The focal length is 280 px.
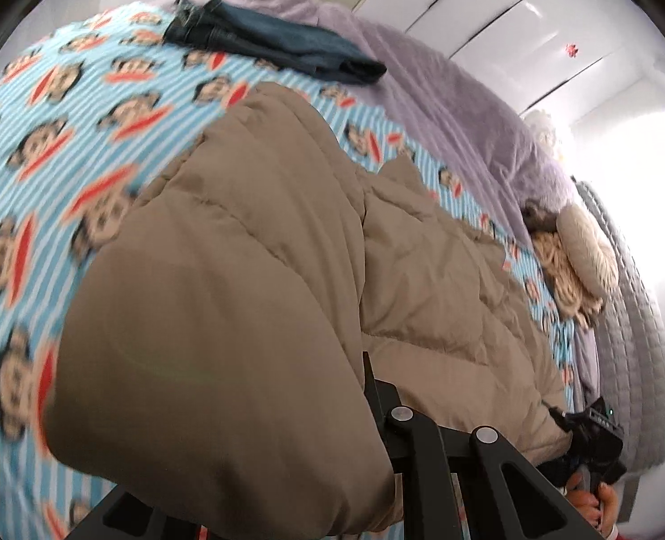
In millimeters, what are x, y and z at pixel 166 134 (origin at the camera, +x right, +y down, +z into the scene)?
(-159, -134, 209)

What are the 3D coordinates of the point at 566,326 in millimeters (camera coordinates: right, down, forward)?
(719, 157, 613)

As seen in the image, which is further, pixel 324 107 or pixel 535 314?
pixel 535 314

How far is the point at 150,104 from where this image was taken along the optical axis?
0.210 m

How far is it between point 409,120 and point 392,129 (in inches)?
5.81

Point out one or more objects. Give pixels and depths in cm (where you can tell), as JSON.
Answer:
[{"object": "blue striped monkey-print sheet", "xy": [64, 132]}, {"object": "lilac blanket", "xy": [444, 101], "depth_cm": 74.8}, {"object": "tan puffer jacket", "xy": [261, 262]}, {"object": "grey quilt", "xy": [637, 324]}]

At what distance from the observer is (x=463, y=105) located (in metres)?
0.754

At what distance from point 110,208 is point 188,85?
19.6 centimetres

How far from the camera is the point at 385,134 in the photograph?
430 millimetres

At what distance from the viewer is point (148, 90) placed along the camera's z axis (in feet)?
0.702

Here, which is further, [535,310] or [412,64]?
[412,64]

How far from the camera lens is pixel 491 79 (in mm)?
1474

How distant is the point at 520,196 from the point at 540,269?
1.121 ft

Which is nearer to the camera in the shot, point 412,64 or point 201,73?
point 201,73

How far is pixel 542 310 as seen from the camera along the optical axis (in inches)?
21.93

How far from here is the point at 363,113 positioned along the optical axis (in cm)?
41.1

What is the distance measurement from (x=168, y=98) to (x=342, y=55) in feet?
1.216

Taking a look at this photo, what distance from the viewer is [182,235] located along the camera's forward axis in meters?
0.073
